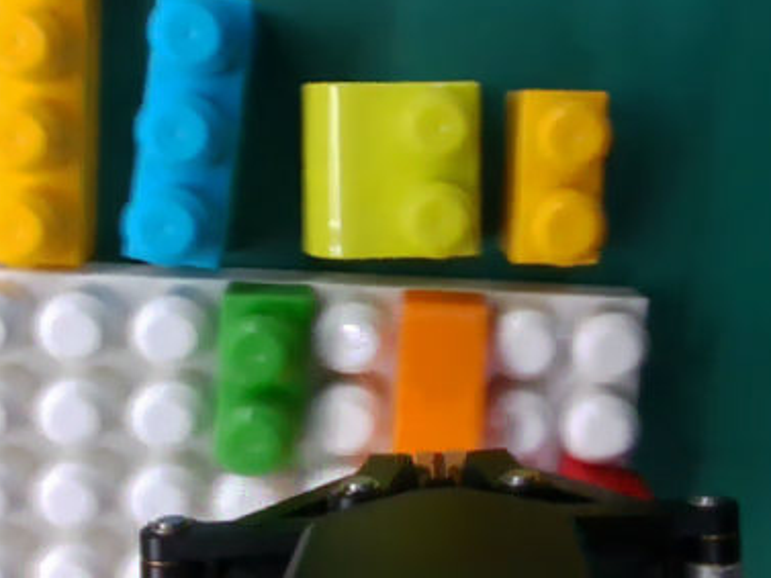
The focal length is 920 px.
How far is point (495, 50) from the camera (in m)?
0.367
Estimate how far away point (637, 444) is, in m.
0.395
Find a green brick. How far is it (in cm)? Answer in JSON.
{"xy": [262, 378], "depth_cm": 31.5}
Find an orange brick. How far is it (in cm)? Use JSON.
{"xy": [442, 368], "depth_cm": 32.9}
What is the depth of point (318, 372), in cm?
34.6
